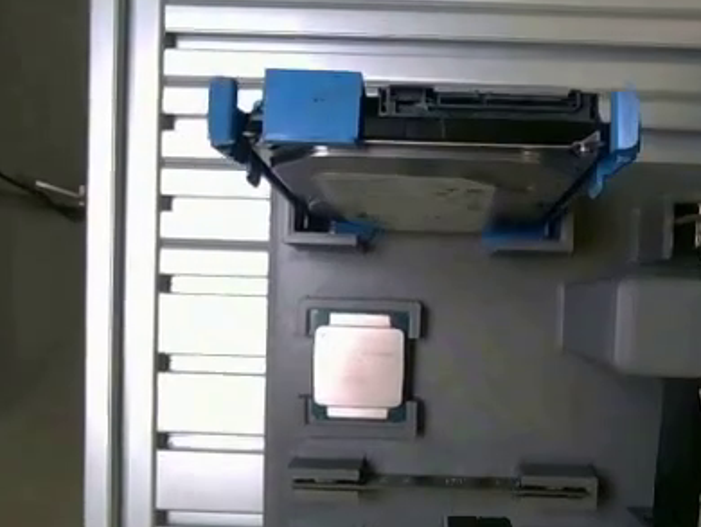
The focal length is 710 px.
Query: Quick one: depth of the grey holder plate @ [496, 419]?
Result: Depth: 33.5 centimeters.
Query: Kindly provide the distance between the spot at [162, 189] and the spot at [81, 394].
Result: I'd say 101.1 centimeters.
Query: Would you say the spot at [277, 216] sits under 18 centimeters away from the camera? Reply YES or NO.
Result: NO
